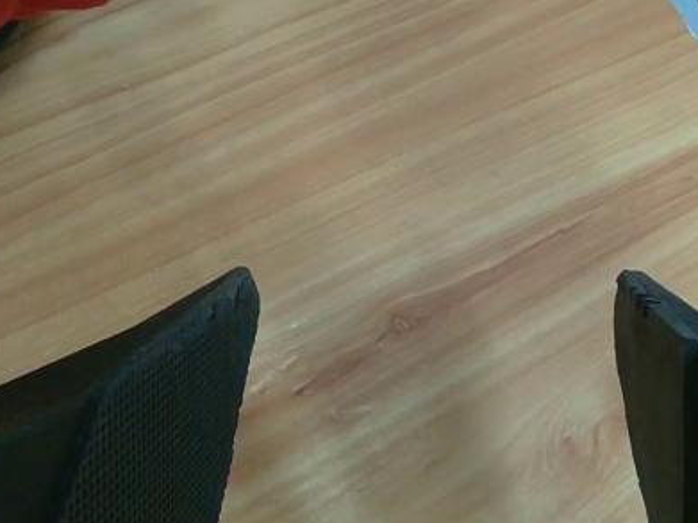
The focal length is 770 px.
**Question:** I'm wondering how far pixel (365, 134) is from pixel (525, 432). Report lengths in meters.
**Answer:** 0.098 m

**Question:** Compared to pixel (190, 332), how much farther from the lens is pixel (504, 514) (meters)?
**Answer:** 0.085 m

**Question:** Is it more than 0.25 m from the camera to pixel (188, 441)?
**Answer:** no

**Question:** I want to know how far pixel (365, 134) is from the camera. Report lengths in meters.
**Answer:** 0.231 m

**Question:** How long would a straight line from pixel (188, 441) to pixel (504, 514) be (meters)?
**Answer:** 0.114 m

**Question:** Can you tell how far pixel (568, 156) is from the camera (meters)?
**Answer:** 0.236 m

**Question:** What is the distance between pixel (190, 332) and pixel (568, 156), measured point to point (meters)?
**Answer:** 0.156 m

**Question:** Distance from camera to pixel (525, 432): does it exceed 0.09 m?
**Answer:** yes

